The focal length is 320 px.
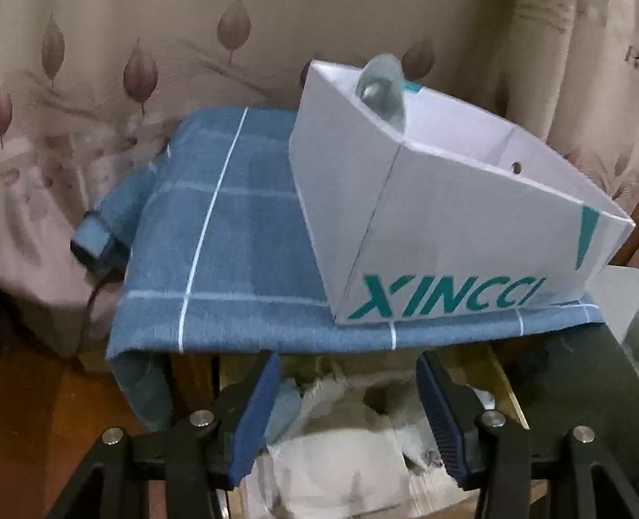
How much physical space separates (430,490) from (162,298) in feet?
1.252

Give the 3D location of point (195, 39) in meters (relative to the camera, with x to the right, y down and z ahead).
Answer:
(-0.203, -0.344, 0.385)

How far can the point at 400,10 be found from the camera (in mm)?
369

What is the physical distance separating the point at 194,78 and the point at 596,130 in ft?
2.397

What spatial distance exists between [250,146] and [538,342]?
0.482 meters

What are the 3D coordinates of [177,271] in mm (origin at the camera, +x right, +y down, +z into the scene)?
(-98, 7, 205)

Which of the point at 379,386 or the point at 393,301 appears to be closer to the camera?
the point at 393,301

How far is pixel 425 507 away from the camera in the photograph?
0.292 metres

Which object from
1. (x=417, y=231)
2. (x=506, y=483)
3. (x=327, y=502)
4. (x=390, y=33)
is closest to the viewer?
(x=506, y=483)

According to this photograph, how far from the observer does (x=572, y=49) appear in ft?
1.070

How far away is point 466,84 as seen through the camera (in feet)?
1.509

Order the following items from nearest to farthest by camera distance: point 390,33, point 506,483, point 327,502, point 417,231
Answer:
point 506,483 → point 417,231 → point 327,502 → point 390,33

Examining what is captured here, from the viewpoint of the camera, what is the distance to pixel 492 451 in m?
0.059

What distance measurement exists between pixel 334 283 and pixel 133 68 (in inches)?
18.49

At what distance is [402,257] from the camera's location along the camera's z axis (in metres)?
0.172

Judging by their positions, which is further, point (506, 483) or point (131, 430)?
point (131, 430)

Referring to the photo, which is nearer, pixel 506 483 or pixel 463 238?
pixel 506 483

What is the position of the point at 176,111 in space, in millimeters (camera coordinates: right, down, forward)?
(-246, -250, 460)

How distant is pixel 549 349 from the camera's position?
373 mm

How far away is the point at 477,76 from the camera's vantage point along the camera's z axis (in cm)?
44.4

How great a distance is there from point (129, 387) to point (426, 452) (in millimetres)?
355

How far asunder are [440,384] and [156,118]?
55.4 cm

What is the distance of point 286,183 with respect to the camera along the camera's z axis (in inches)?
12.67
